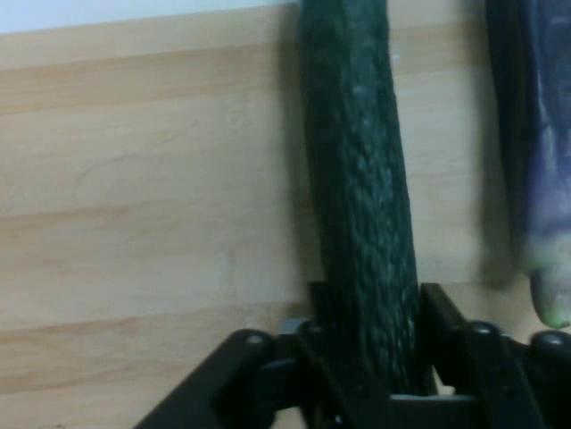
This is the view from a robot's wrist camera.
(1) Find the distance between the cucumber at (361, 206) and the camera.
Solution: I'd estimate 164mm.
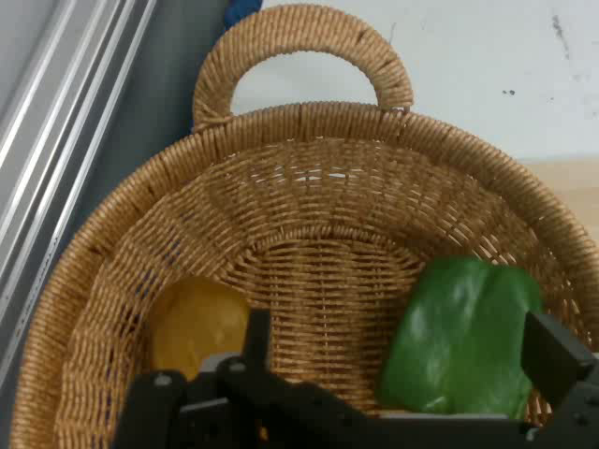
(2) Find the distance between point (314, 231) and the camera.
Solution: I'd estimate 336mm.
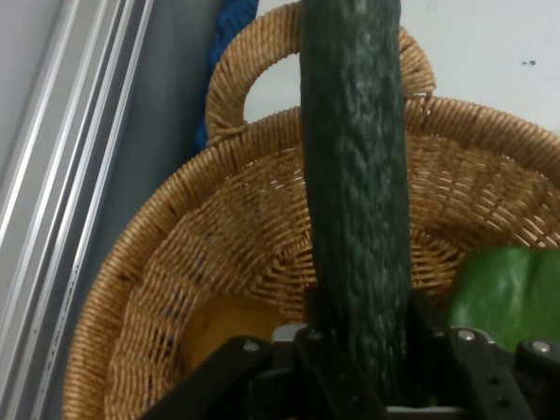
(3) Find the distance between the basket at (176, 301) and the camera.
Solution: I'd estimate 302mm.
